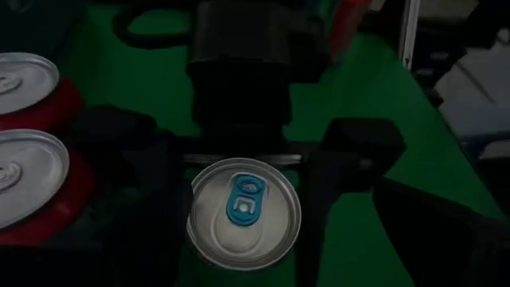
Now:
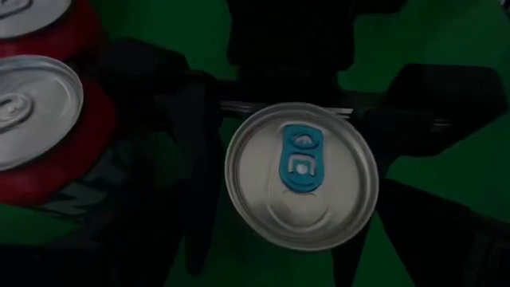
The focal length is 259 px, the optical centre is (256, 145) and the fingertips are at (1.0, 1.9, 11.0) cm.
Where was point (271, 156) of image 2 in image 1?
[221, 198]
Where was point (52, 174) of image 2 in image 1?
[38, 232]
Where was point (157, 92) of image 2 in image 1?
[127, 149]
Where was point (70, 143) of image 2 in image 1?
[54, 203]
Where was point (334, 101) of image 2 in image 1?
[283, 149]
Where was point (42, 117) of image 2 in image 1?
[29, 181]
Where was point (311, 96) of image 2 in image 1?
[262, 146]
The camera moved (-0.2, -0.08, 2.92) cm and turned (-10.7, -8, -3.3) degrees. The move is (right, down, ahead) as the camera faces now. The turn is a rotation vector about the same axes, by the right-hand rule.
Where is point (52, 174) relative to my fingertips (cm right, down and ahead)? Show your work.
In image 1: (38, 232)
Lens distortion: small
Without the rotation = (38, 232) rotated by (10.7, 8, 3.3) degrees = (97, 165)
Parallax in x = 97 - 52 = 45 px
Pixels from centre = 97 - 256 = -159 px
Depth = (focal length · move right - pixels from centre · move ahead) / parallax = (259 · (-0.2) - (-159) · 2.92) / 45 = (-51.8 - (-464.28)) / 45 = 412.48 / 45 = 9.2 cm
Right of the camera = (x - centre x) · depth / focal length = (52 - 256) · 9.2 / 259 = -7.2 cm
Down from the camera = (y - centre y) · depth / focal length = (174 - 145) · 9.2 / 259 = 1.0 cm
Offset = (right, down, depth) - fingertips = (-7.2, 1.0, 9.2) - (1.0, 1.9, 11.0) = (-8.2, -0.9, -1.8) cm
Is that point where the fingertips would close? no
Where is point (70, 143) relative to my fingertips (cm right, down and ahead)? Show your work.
In image 1: (54, 203)
Lens distortion: small
Without the rotation = (54, 203) rotated by (10.7, 8, 3.3) degrees = (108, 141)
Parallax in x = 108 - 70 = 38 px
Pixels from centre = 108 - 256 = -148 px
Depth = (focal length · move right - pixels from centre · move ahead) / parallax = (259 · (-0.2) - (-148) · 2.92) / 38 = (-51.8 - (-432.16)) / 38 = 380.36 / 38 = 10.0 cm
Right of the camera = (x - centre x) · depth / focal length = (70 - 256) · 10.0 / 259 = -7.2 cm
Down from the camera = (y - centre y) · depth / focal length = (143 - 145) · 10.0 / 259 = -0.1 cm
Offset = (right, down, depth) - fingertips = (-7.2, -0.1, 10.0) - (1.0, 1.9, 11.0) = (-8.2, -2.0, -1.0) cm
Is that point where the fingertips would close? no
